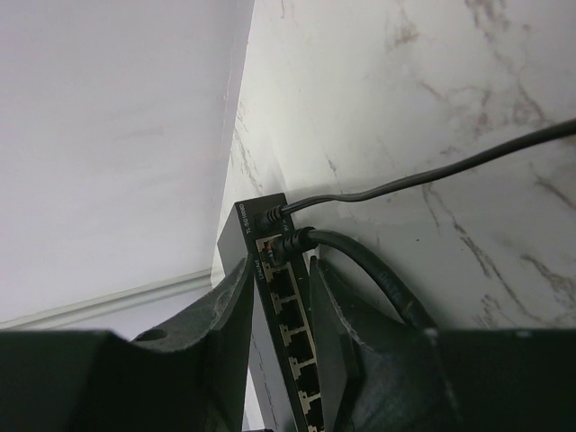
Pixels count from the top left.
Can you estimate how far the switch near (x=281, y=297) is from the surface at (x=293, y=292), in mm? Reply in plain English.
The segment joining the surface at (x=293, y=292) and the switch near (x=281, y=297) has a length of 6 millimetres.
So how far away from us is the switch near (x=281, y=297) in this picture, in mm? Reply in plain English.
Along the camera's viewing axis, the switch near (x=281, y=297) is 163 millimetres out.
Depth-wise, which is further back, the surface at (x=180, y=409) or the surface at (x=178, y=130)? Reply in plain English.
Ranking the surface at (x=180, y=409) and the surface at (x=178, y=130) by depth, the farther comes out as the surface at (x=178, y=130).
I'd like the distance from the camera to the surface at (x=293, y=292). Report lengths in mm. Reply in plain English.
The depth at the surface at (x=293, y=292) is 164 millimetres.
